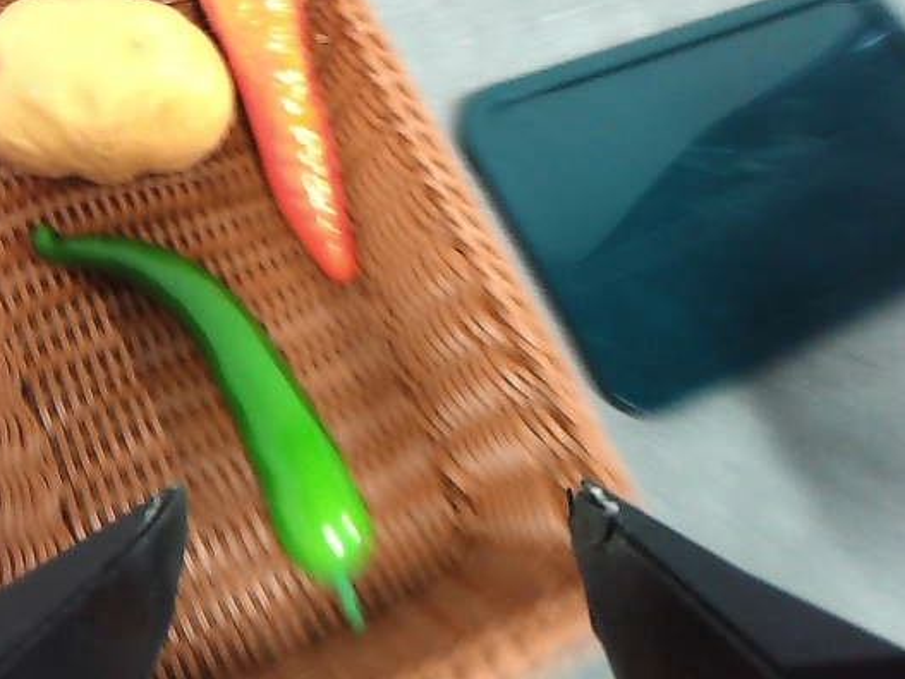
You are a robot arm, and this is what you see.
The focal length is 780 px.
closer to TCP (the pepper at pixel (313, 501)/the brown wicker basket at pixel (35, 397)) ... The pepper
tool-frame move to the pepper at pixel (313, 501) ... Left by 22 mm, down by 58 mm, forward by 98 mm
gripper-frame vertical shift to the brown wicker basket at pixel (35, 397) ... Down by 38 mm
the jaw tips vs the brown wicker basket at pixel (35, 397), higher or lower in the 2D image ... Lower
